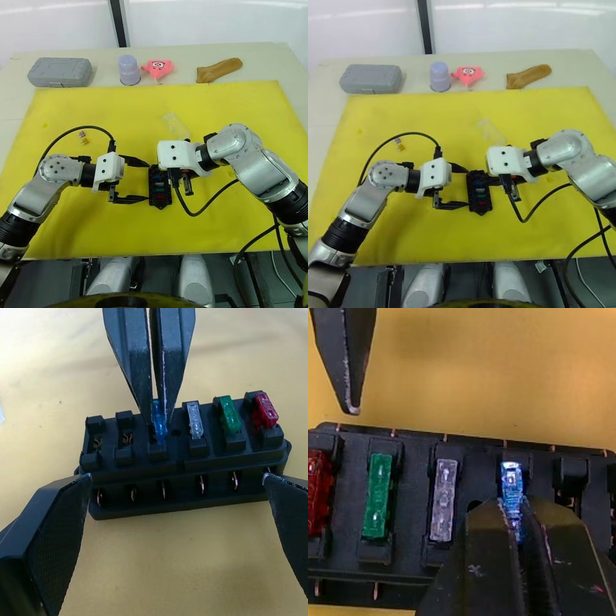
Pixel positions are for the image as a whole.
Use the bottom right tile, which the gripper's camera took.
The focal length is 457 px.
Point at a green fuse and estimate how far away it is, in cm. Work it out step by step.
Pixel: (380, 497)
Opposite edges: (374, 539), (383, 453)
Apparent size = √((383 − 374)² + (539 − 453)²) = 86 px
Real size ≈ 2.2 cm
Distance = focal length × real size / apparent size = 457 × 2.2 / 86 = 11.7 cm
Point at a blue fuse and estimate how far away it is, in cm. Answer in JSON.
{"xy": [509, 481], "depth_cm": 11.3}
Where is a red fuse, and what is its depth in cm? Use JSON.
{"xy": [311, 495], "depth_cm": 11.1}
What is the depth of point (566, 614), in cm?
6.2
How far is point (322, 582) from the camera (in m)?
0.12
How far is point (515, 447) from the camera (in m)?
0.13
